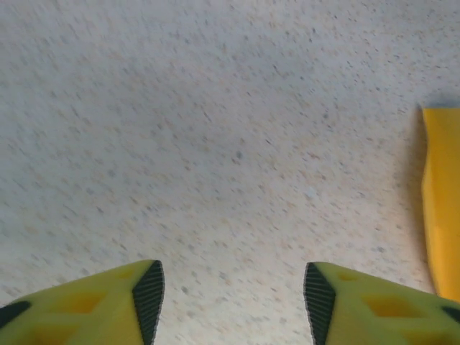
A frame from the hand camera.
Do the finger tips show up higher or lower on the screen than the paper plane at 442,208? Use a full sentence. The finger tips are lower in the frame.
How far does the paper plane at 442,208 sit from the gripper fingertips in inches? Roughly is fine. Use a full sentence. The paper plane at 442,208 lies roughly 9 in from the fingertips.
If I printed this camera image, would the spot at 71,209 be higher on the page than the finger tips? Yes.
